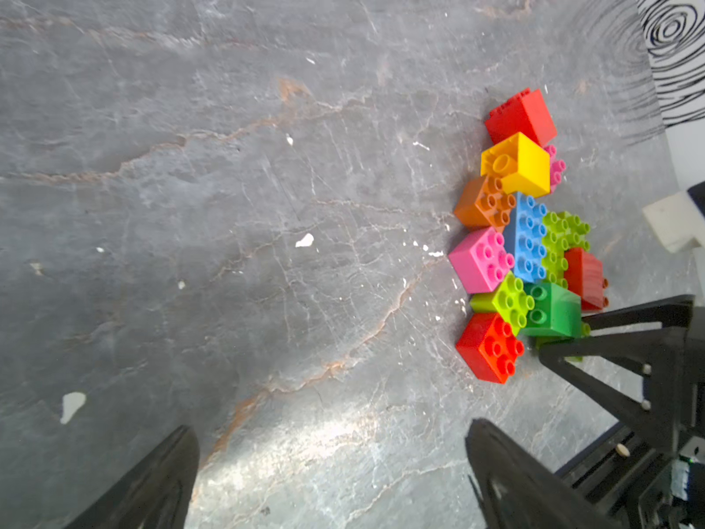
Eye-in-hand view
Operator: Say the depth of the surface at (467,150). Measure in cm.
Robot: roughly 24.6 cm
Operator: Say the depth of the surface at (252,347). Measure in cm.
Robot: roughly 14.0 cm
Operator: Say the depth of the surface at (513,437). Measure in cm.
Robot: roughly 23.0 cm
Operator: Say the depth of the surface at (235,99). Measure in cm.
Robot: roughly 15.1 cm
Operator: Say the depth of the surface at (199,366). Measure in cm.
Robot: roughly 12.7 cm
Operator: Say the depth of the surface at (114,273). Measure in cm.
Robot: roughly 11.5 cm
